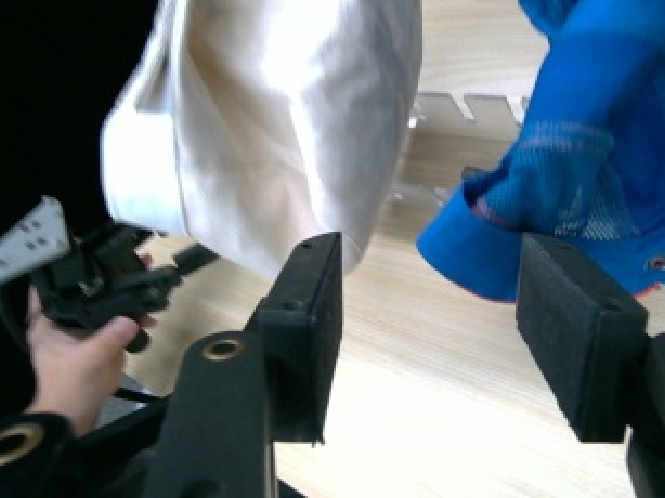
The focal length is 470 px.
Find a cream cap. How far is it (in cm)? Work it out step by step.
Pixel: (280, 111)
Endpoints: (105, 128), (406, 128)
Size in pixels = 406 - 105 = 301 px
Actual size ≈ 13.3 cm
Distance = focal length · actual size / size in pixels = 470 · 13.3 / 301 = 20.8 cm
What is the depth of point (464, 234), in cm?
18.1
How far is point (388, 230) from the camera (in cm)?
38.9
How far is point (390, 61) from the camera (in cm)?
21.3
